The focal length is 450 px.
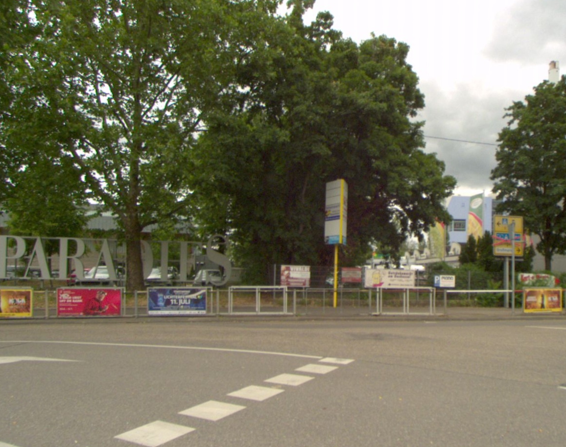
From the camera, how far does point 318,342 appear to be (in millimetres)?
9805

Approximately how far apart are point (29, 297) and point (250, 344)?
8.67 meters

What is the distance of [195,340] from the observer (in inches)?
411

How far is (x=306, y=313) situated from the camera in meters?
16.5

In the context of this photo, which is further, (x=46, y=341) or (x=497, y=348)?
(x=46, y=341)

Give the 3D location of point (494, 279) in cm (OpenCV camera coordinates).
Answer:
(993, 258, 1941)

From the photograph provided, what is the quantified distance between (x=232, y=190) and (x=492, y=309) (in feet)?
39.7

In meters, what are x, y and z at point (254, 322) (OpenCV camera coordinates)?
(-0.82, 3.28, 14.66)

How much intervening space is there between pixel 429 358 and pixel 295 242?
11.6 meters

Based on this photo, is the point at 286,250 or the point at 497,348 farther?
the point at 286,250

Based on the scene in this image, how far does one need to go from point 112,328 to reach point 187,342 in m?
4.69

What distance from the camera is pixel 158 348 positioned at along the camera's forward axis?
9276 millimetres

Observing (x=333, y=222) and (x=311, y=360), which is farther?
(x=333, y=222)

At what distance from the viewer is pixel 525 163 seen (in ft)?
65.1

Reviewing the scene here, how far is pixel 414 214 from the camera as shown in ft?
67.4

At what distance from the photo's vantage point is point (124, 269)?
24.7 metres

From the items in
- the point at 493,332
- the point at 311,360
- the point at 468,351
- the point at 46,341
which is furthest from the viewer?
the point at 493,332

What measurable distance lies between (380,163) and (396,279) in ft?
16.4

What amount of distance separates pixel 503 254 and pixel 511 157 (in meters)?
5.91

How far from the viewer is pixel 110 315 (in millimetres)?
14999

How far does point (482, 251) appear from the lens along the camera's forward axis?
2039 cm

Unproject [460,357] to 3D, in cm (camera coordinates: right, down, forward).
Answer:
(339, 252, 784)

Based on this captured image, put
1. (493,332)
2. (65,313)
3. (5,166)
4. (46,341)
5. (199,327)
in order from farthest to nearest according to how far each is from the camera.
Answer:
(5,166)
(65,313)
(199,327)
(493,332)
(46,341)
